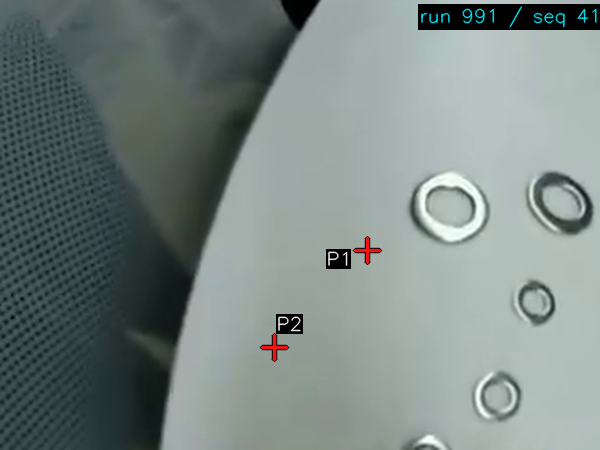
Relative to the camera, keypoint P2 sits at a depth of 0.148 m.
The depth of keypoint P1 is 0.161 m.
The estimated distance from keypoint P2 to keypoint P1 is 0.055 m.
